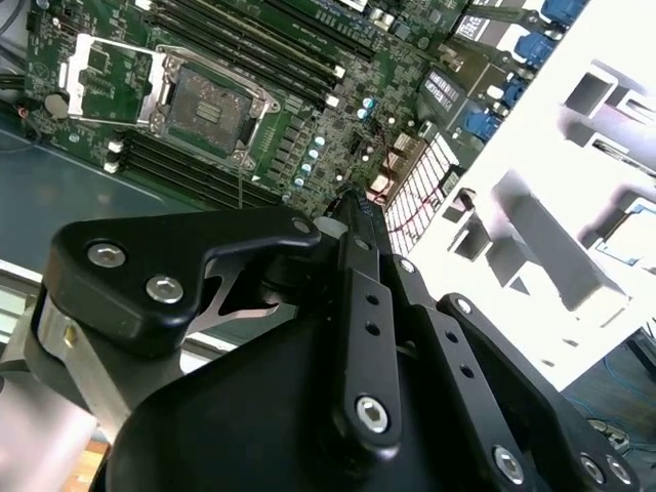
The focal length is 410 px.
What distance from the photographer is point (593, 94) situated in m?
0.298

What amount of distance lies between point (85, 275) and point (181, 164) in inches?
12.05

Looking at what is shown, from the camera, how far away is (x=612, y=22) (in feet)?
0.527

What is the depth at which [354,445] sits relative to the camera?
0.061 m

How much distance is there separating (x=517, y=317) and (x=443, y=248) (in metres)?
0.302

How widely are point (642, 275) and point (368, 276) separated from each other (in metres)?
0.456

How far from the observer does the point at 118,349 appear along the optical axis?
7.3 centimetres

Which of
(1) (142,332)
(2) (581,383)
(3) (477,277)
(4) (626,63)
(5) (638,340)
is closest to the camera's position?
(1) (142,332)

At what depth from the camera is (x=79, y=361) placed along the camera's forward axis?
7.6 centimetres

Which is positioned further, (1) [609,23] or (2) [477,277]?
(2) [477,277]

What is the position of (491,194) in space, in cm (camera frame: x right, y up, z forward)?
(15.4, 4.5, 37.8)

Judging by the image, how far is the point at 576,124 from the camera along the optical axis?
1.118ft

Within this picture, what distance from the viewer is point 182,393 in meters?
0.063

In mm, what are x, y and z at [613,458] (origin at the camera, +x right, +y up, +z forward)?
(60, -45, 84)

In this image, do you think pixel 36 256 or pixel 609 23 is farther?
pixel 36 256

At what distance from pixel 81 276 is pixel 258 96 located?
28.1 cm

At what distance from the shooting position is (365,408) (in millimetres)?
67
